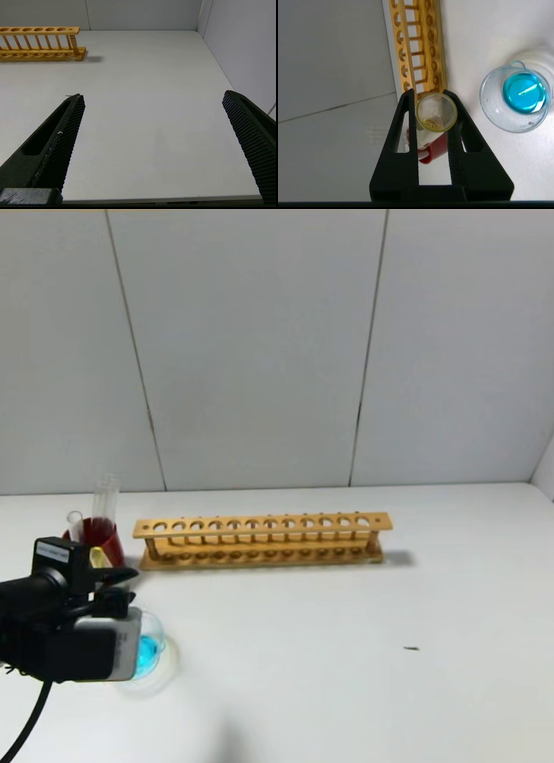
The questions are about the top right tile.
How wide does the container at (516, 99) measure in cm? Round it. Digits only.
9

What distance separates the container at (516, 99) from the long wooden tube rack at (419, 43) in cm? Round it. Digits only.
22

